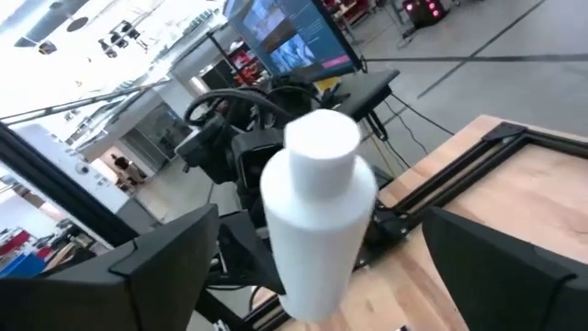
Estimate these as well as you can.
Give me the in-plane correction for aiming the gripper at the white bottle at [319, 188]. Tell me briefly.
2mm left and 11mm up, roughly.
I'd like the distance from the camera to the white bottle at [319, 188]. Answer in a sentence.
The white bottle at [319, 188] sits about 107mm away.
